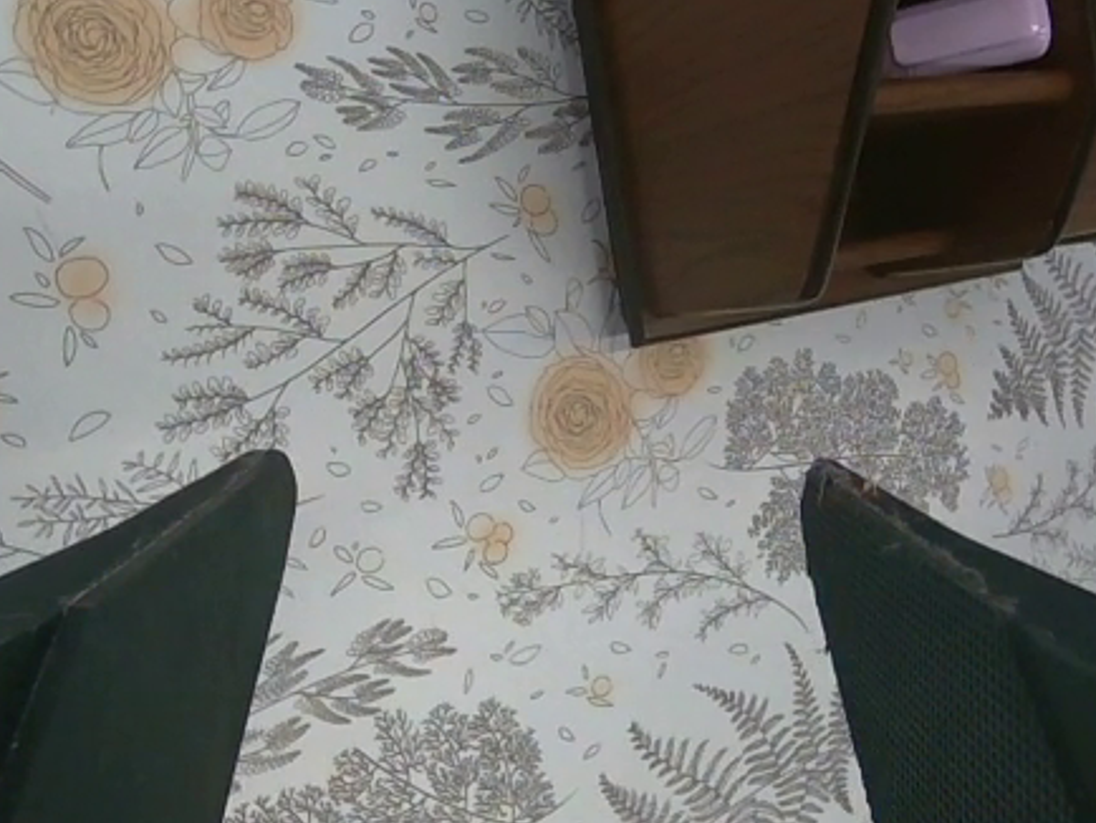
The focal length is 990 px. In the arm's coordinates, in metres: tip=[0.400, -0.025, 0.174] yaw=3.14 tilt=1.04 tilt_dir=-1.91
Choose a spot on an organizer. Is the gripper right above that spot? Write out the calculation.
Organizer: pixel (779, 177)
Going straight down, the gripper lands at: (283, 454)
Error right in the image ≈ 0.106 m
Error up in the image ≈ 0.073 m
Image right, in the arm's axes = (cos(yaw), sin(yaw)) = (cos(3.14), sin(3.14)) = (-1.000, 0.002)
Image up, in the arm's axes = (-sin(yaw), cos(yaw)) = (-0.002, -1.000)
Move = error right × image right + error up × image up = 0.106 × (-1.000, 0.002) + 0.073 × (-0.002, -1.000) = (-0.106, -0.073) m
Target = tip + move = (0.400, -0.025) + (-0.106, -0.073) = (0.294, -0.098) m
Distance to move = √((-0.106)² + (-0.073)²) = 0.129 m
Lined up (within 0.02 m)? 0.129 ≥ 0.02, so no
